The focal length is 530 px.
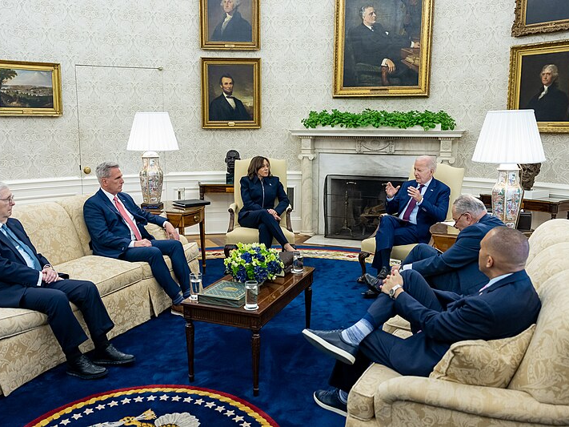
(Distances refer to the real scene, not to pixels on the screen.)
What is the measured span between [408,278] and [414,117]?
4.33m

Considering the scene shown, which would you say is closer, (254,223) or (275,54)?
(254,223)

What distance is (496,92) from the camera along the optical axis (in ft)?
22.4

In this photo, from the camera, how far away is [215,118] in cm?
782

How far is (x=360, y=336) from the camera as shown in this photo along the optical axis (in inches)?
110

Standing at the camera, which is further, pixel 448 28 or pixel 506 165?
pixel 448 28

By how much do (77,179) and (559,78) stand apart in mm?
6224

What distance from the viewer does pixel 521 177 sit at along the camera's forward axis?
619cm

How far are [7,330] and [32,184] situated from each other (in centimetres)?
428

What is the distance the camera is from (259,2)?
7.60 m

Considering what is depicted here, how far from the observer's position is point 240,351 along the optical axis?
3.89m

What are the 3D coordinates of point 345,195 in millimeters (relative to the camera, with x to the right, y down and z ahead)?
(882, -256, 7782)

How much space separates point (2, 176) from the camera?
6.83 meters

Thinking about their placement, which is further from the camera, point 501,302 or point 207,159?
point 207,159

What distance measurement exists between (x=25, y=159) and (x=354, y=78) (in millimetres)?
4583

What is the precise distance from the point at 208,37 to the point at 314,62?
5.11ft

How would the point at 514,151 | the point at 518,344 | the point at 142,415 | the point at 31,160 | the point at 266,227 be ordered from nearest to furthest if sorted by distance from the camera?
the point at 518,344, the point at 142,415, the point at 514,151, the point at 266,227, the point at 31,160

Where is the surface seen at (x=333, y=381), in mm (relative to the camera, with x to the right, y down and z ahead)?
(275, 950, 3027)

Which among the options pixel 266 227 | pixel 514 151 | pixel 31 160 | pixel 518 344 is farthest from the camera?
pixel 31 160

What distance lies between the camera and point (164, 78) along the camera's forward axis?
300 inches

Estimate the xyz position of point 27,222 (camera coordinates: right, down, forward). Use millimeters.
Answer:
(-2064, 71, 4243)

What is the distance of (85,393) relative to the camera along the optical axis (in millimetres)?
3267

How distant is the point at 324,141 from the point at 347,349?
5.15 meters
